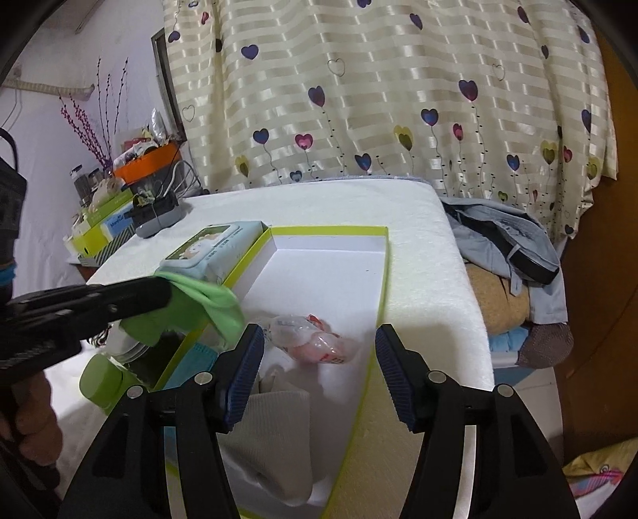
Which of the crinkled plastic packet at pixel (311, 339) and the spot at pixel (495, 155) is the camera farther from?
the spot at pixel (495, 155)

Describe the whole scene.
A black gripper reaches over a white-covered surface holding an open white box with lime-green edges, which has a small clear and pink packet and a pale knitted cloth in it. A green cloth, a packet of wipes and other small items are to the left, with a cluttered group of things behind them. A heart-patterned curtain hangs at the back, and clothes are piled on the right.

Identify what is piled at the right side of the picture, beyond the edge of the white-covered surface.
It is a pile of clothes or fabric, with a grey-blue garment on top.

For this image, determine the depth of the spot at pixel (276, 431). Answer in cm.
10.4 cm

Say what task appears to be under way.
Sorting small items with a box

